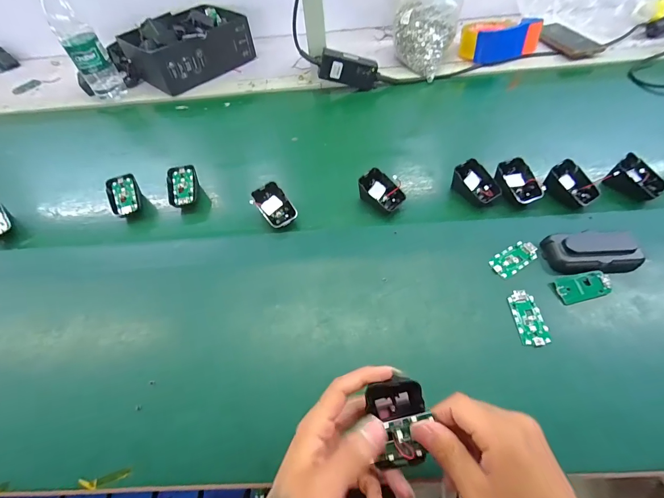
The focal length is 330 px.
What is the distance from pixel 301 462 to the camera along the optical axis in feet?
0.753

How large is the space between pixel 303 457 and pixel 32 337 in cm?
39.5

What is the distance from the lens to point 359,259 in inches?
17.17

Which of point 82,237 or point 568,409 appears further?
point 82,237

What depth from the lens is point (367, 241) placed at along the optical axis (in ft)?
1.483

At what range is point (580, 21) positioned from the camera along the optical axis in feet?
2.559

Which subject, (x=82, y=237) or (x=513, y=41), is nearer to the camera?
(x=82, y=237)

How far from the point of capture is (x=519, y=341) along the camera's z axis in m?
0.369

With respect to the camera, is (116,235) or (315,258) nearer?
(315,258)

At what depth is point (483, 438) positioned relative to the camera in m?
0.223

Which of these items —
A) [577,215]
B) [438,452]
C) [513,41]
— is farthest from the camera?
[513,41]

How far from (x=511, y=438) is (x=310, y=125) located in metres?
0.713

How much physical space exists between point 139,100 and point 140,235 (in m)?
0.400

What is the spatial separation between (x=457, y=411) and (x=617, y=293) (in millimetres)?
296

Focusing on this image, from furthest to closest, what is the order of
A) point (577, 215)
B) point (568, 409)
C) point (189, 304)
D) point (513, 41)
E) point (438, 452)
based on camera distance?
point (513, 41) → point (577, 215) → point (189, 304) → point (568, 409) → point (438, 452)

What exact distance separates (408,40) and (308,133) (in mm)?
284

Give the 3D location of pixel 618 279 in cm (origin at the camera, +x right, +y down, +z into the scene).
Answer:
(34.7, 3.8, 39.6)

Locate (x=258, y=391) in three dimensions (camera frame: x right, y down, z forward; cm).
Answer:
(-8.2, 16.0, 36.7)

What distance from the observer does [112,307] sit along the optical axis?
0.424m

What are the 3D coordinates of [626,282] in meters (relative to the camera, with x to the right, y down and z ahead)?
(0.356, 0.041, 0.395)

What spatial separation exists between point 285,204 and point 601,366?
43.0 cm

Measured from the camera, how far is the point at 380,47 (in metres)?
0.806

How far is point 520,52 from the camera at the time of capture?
0.707m
